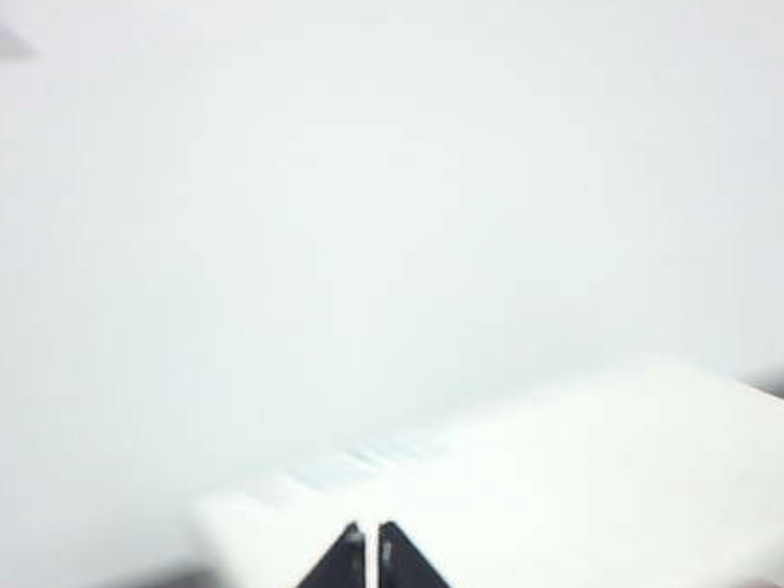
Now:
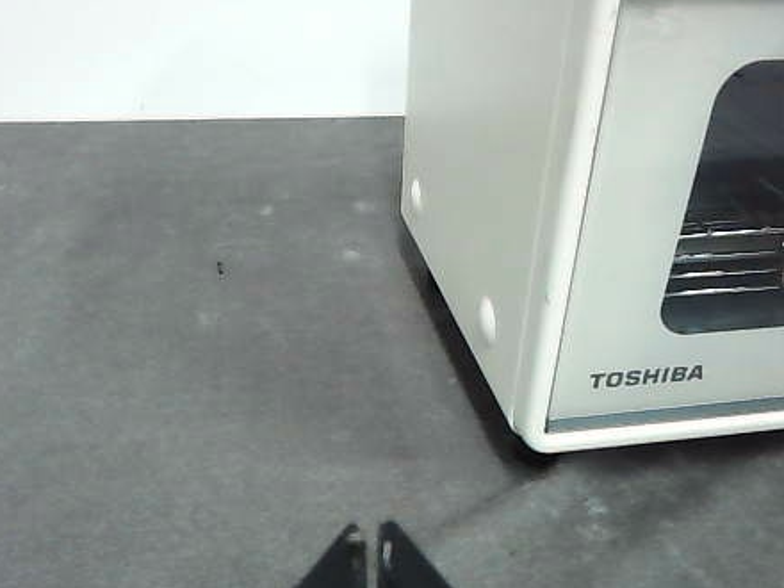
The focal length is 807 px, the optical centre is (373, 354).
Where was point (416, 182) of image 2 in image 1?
out of view
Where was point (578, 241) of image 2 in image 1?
out of view
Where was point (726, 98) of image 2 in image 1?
out of view
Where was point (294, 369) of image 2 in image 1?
out of view
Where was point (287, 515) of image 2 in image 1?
out of view
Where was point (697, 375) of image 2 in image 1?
out of view
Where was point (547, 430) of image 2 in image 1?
out of view
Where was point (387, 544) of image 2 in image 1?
on the gripper
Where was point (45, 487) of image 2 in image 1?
out of view
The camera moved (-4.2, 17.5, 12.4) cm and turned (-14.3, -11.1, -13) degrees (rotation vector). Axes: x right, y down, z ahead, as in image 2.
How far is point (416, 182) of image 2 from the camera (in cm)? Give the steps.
Match in image 1: out of view, so can't triangulate
Depth ≈ 40.9 cm
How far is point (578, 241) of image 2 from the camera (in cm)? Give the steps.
Match in image 1: out of view, so can't triangulate
Depth ≈ 24.3 cm
